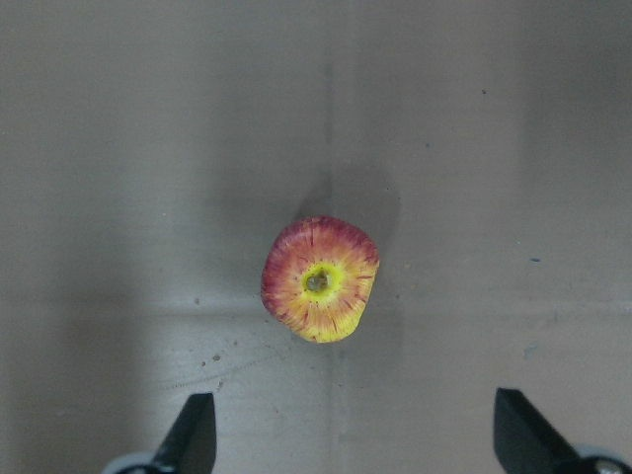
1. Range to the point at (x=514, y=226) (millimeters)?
298 millimeters.
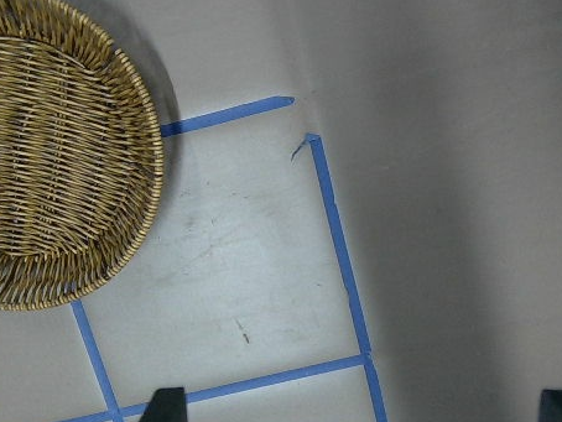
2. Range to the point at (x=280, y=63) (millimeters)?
460 millimeters.
